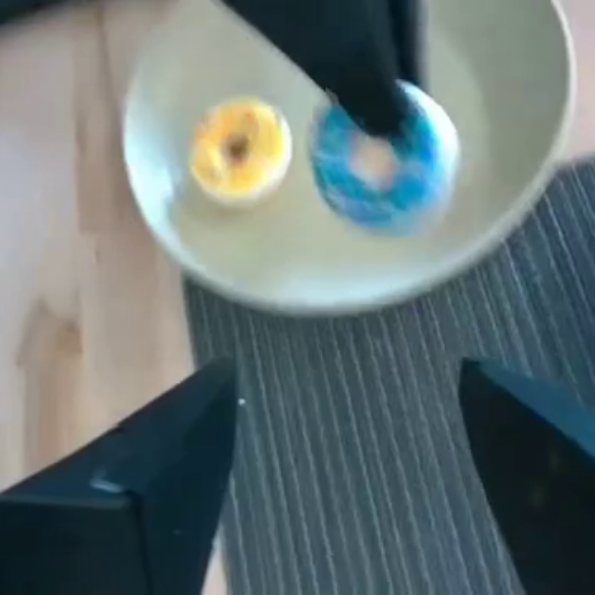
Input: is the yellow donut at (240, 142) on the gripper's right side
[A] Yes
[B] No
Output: B
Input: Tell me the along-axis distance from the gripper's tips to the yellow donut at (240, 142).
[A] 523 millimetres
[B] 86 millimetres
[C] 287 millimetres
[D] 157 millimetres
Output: D
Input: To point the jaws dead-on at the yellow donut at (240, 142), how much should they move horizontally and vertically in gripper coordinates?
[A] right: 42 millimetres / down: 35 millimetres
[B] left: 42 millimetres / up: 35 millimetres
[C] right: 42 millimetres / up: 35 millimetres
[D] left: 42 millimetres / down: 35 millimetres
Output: B
